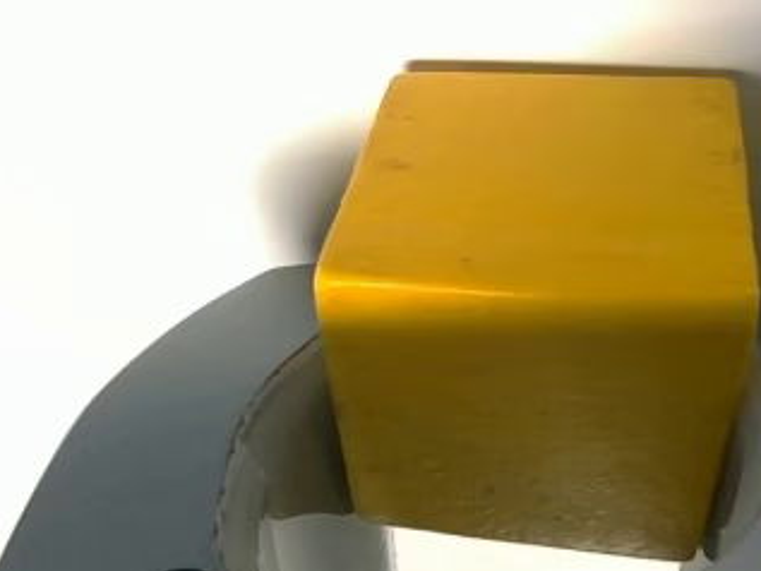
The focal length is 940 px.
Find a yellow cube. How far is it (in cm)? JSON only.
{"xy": [536, 274], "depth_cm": 8.6}
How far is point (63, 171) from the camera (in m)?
0.146
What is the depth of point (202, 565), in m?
0.076
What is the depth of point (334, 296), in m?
0.089
